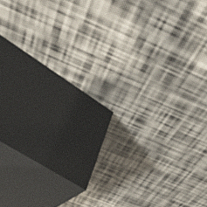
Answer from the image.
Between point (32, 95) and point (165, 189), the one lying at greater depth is point (165, 189).
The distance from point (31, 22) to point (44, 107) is 25 millimetres.
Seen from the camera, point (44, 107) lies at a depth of 124 millimetres.
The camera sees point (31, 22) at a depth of 120 millimetres.
